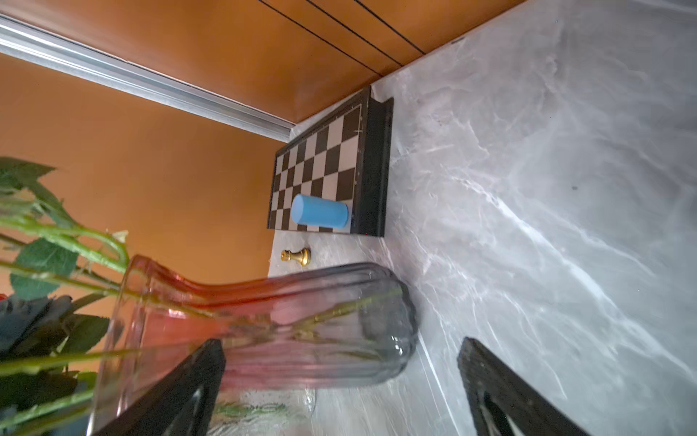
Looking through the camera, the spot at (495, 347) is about 0.172 m away.
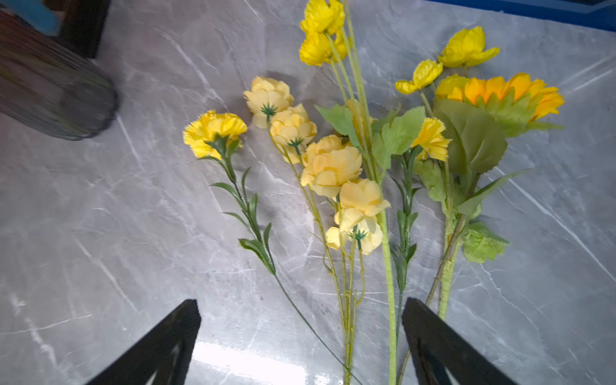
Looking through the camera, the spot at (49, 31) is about 0.282 m away.
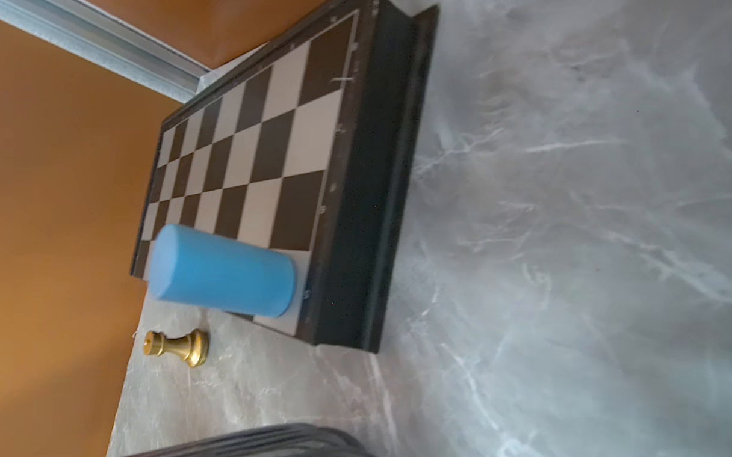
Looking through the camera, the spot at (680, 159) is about 0.133 m away.
